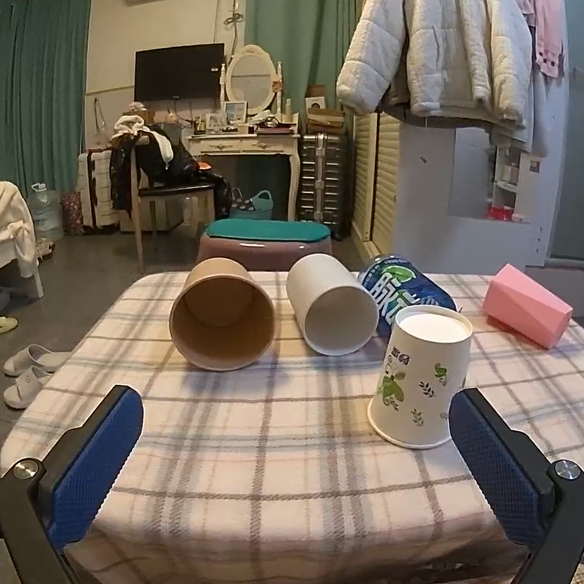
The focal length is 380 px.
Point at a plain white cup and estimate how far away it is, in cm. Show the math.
Position in the image: (330, 302)
Opposite edges: (298, 327), (359, 282)
Span in the image = √((359 - 298)² + (327 - 282)²) = 76 px
True span ≈ 6.6 cm
Distance = focal length · true span / span in the image = 380 · 6.6 / 76 = 33.0 cm
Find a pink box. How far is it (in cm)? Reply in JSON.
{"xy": [528, 313], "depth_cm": 34.3}
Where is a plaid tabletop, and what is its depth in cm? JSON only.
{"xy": [285, 452], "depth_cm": 23.0}
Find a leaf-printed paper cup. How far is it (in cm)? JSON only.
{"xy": [422, 377], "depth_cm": 21.7}
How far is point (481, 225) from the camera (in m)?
1.313
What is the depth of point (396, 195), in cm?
129.7
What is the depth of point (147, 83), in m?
2.480
